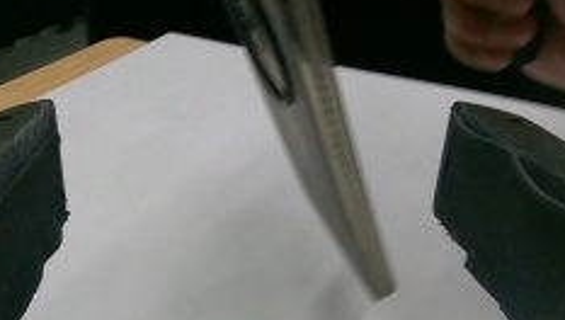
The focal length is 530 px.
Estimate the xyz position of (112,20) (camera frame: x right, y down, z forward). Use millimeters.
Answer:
(-499, -410, 1492)

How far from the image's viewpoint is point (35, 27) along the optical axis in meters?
2.329

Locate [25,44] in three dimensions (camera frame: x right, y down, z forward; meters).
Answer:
(-1.187, -0.534, 2.295)

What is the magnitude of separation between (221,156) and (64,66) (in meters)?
0.302

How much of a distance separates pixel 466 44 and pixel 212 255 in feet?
0.584

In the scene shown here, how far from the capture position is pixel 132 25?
1554mm

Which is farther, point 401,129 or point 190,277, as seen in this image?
point 401,129

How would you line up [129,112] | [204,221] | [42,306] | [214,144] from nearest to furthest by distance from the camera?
[42,306]
[204,221]
[214,144]
[129,112]

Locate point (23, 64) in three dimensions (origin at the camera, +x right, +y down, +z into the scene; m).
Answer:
(-1.103, -0.409, 2.113)

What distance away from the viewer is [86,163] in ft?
1.273

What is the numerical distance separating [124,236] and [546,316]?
0.901ft

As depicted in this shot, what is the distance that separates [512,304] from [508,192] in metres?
0.019

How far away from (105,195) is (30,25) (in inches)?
90.61

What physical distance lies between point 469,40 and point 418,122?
22.6cm

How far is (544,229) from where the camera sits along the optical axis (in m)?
0.088

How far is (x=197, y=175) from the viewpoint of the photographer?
0.381 meters

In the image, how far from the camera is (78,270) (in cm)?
29.6

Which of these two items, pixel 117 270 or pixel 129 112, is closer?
pixel 117 270

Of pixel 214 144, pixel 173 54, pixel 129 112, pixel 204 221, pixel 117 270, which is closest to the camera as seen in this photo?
pixel 117 270

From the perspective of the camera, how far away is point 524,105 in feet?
1.570

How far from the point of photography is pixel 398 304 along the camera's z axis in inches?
11.46

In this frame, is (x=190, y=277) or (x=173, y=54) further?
(x=173, y=54)

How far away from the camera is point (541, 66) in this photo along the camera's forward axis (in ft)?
0.786
